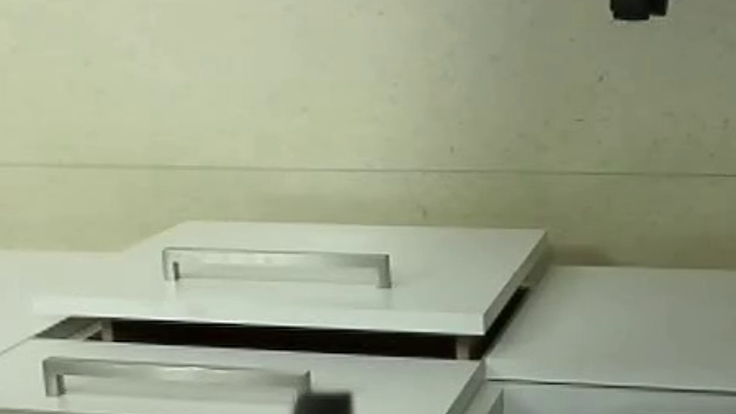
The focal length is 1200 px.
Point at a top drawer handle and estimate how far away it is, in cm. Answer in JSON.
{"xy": [187, 264], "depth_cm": 122.2}
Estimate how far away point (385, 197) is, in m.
1.603
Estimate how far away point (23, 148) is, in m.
1.661
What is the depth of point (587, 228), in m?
1.556
